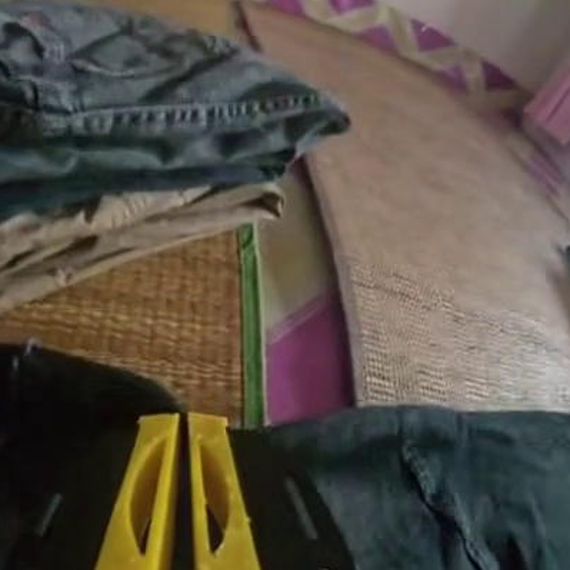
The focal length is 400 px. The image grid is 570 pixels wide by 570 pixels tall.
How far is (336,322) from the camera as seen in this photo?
0.405m

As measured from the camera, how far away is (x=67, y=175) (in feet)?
0.848

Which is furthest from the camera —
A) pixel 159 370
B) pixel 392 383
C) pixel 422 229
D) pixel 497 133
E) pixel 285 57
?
pixel 497 133

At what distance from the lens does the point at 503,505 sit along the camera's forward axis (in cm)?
32.3

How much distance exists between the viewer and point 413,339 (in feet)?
1.393

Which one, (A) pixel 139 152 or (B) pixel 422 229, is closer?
(A) pixel 139 152

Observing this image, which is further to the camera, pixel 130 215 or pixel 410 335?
pixel 410 335

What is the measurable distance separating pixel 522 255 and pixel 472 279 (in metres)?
0.280

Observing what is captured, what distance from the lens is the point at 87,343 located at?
25.5 cm

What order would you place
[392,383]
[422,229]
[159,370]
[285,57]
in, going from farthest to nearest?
[285,57] > [422,229] > [392,383] > [159,370]

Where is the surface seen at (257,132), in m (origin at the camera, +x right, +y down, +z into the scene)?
(-0.018, -0.134, 0.352)

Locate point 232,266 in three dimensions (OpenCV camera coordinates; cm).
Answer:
(-4.5, -1.7, 35.7)

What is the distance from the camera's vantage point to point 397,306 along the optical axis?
1.471 ft

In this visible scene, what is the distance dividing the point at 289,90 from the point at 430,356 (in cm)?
29.2

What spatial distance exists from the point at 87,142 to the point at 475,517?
1.397 ft

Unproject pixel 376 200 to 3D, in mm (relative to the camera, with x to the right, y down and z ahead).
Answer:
(133, -125, 598)

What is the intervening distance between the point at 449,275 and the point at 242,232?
1.027 ft

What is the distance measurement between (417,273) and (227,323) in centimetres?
29.5

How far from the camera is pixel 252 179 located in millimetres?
392

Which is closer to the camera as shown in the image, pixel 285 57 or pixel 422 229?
pixel 422 229

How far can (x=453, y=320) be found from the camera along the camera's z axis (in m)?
0.488

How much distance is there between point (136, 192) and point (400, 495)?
32.0 centimetres

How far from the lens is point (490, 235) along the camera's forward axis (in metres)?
0.746
